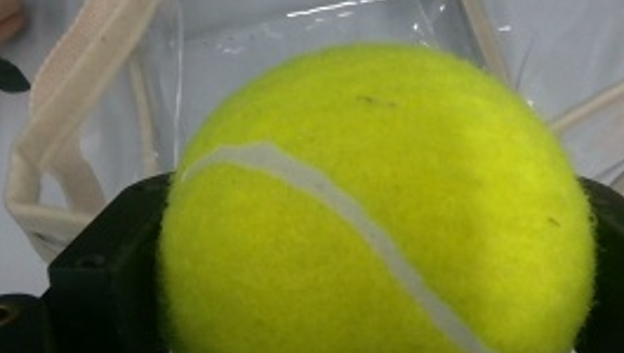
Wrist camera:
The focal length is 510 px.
need distance pixel 90,290 to pixel 12,262
A: 17.3 cm
B: 33.0 cm
C: 9.1 cm
D: 62.8 cm

B

Looking at this photo, what's the depth of pixel 250,170?
A: 11.8 cm
B: 22.1 cm
C: 3.3 cm
D: 6.3 cm

D

Relative to the camera, is pixel 12,262 farther off than pixel 90,290?
A: No
B: Yes

B

